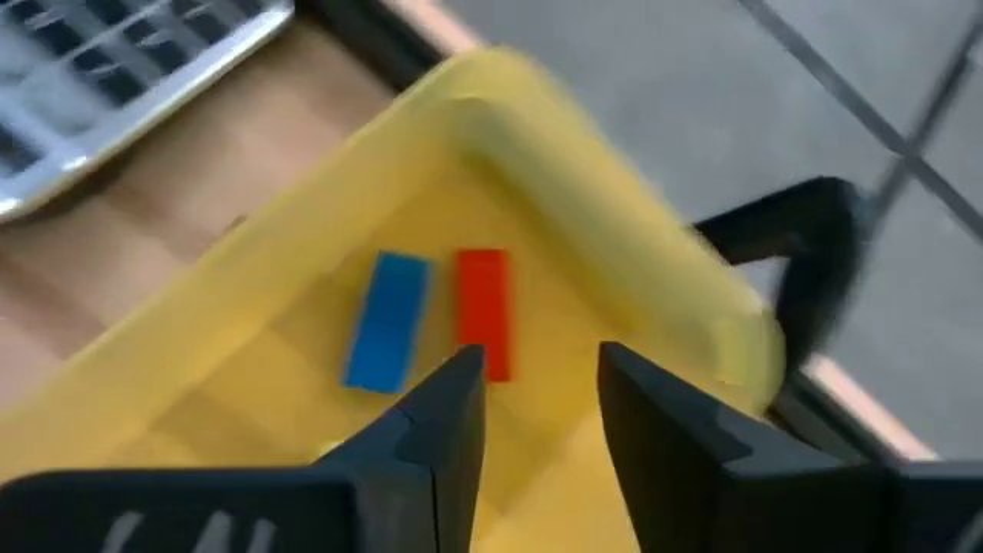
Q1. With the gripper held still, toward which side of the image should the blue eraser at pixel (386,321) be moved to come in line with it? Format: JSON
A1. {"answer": "right"}

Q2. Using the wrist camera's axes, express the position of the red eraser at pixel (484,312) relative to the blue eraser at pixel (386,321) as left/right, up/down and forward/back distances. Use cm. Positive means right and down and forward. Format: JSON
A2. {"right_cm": 3.4, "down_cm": -0.3, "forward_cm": 0.6}

